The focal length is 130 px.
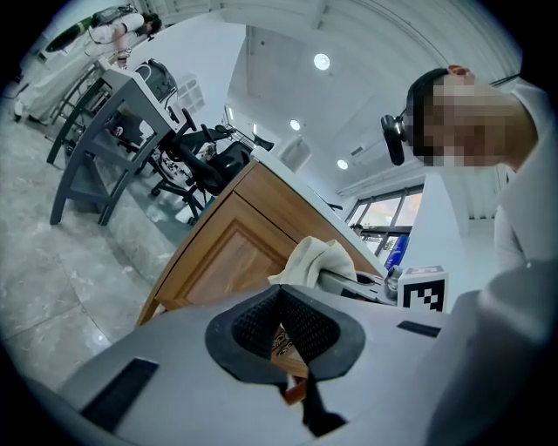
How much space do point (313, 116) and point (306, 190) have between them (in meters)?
6.764

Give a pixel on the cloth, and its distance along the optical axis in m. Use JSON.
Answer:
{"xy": [315, 260], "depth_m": 0.187}

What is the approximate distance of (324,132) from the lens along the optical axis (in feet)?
17.250

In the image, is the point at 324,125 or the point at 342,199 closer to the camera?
the point at 324,125

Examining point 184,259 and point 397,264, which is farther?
point 397,264

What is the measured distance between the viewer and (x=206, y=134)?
1110 mm

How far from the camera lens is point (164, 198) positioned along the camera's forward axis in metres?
0.962

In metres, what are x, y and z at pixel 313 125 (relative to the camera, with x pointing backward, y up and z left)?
(-5.259, 4.548, -1.652)

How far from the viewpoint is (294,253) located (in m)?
0.198

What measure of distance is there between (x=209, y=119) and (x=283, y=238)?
5.137m

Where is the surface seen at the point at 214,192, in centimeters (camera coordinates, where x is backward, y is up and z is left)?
(-121.0, 29.4, 62.2)

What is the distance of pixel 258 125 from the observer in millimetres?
6596

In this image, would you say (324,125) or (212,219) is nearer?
(212,219)

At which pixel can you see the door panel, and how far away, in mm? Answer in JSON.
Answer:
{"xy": [232, 260], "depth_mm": 234}

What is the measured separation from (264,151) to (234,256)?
0.211 m

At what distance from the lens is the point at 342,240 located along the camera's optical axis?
0.265 metres

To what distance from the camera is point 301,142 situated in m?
0.273

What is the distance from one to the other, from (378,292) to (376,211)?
19.581 feet

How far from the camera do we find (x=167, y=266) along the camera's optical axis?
0.676 ft
